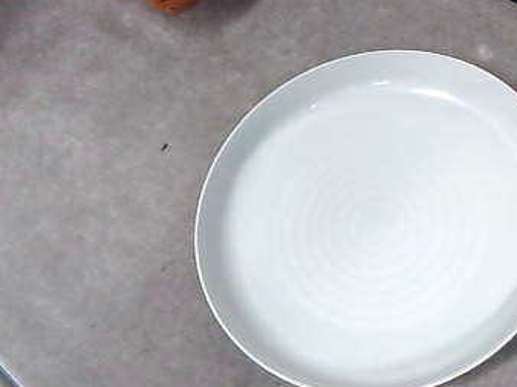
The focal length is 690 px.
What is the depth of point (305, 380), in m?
0.327
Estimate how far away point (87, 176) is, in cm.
41.6
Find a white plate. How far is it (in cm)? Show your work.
Location: (383, 228)
Endpoints: (248, 356), (513, 91)
Span in the image = √((513 - 248)² + (356 - 91)²) = 375 px
True span ≈ 18.5 cm
Distance = focal length · true span / span in the image = 690 · 18.5 / 375 = 34.0 cm
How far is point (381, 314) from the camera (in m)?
0.338
